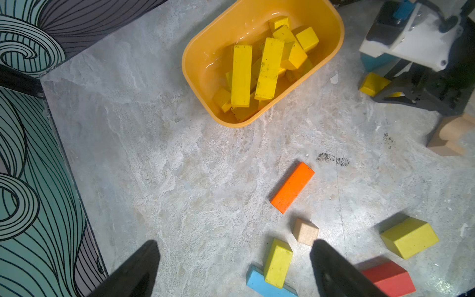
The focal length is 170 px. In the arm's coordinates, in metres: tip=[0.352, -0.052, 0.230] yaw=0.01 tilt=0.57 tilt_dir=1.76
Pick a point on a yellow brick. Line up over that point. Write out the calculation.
Yellow brick: at (281, 254)
Spot straight below the gripper: (247, 190)
Error right in the picture ≈ 0.055 m
Error up in the picture ≈ -0.092 m
Picture right, in the arm's axes = (cos(yaw), sin(yaw)) = (cos(0.01), sin(0.01)) = (1.000, 0.010)
Picture up, in the arm's axes = (-sin(yaw), cos(yaw)) = (-0.010, 1.000)
Move = error right · picture right + error up · picture up = 0.055 · (1.000, 0.010) + (-0.092) · (-0.010, 1.000) = (0.056, -0.091) m
New position = tip + move = (0.352, -0.052) + (0.056, -0.091) = (0.408, -0.143) m
Length of the move = √(0.056² + (-0.091)²) = 0.107 m
Lined up before the move (within 0.02 m)? 0.107 ≥ 0.02, so no
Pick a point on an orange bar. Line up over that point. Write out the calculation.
Orange bar: at (302, 174)
Spot straight below the gripper: (247, 190)
Error right in the picture ≈ 0.096 m
Error up in the picture ≈ 0.027 m
Picture right, in the arm's axes = (cos(yaw), sin(yaw)) = (cos(0.01), sin(0.01)) = (1.000, 0.010)
Picture up, in the arm's axes = (-sin(yaw), cos(yaw)) = (-0.010, 1.000)
Move = error right · picture right + error up · picture up = 0.096 · (1.000, 0.010) + 0.027 · (-0.010, 1.000) = (0.096, 0.028) m
New position = tip + move = (0.352, -0.052) + (0.096, 0.028) = (0.448, -0.024) m
Length of the move = √(0.096² + 0.028²) = 0.100 m
Lined up before the move (within 0.02 m)? 0.100 ≥ 0.02, so no
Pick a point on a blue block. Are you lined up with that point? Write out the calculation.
Blue block: at (256, 283)
Spot straight below the gripper: (247, 190)
Error right in the picture ≈ 0.015 m
Error up in the picture ≈ -0.143 m
Picture right, in the arm's axes = (cos(yaw), sin(yaw)) = (cos(0.01), sin(0.01)) = (1.000, 0.010)
Picture up, in the arm's axes = (-sin(yaw), cos(yaw)) = (-0.010, 1.000)
Move = error right · picture right + error up · picture up = 0.015 · (1.000, 0.010) + (-0.143) · (-0.010, 1.000) = (0.016, -0.143) m
New position = tip + move = (0.352, -0.052) + (0.016, -0.143) = (0.368, -0.195) m
Length of the move = √(0.016² + (-0.143)²) = 0.144 m
Lined up (within 0.02 m)? 0.144 ≥ 0.02, so no
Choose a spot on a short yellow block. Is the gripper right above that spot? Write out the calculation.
Short yellow block: at (411, 236)
Spot straight below the gripper: (247, 190)
Error right in the picture ≈ 0.251 m
Error up in the picture ≈ -0.060 m
Picture right, in the arm's axes = (cos(yaw), sin(yaw)) = (cos(0.01), sin(0.01)) = (1.000, 0.010)
Picture up, in the arm's axes = (-sin(yaw), cos(yaw)) = (-0.010, 1.000)
Move = error right · picture right + error up · picture up = 0.251 · (1.000, 0.010) + (-0.060) · (-0.010, 1.000) = (0.252, -0.057) m
New position = tip + move = (0.352, -0.052) + (0.252, -0.057) = (0.604, -0.109) m
Length of the move = √(0.252² + (-0.057)²) = 0.258 m
Lined up (within 0.02 m)? 0.258 ≥ 0.02, so no
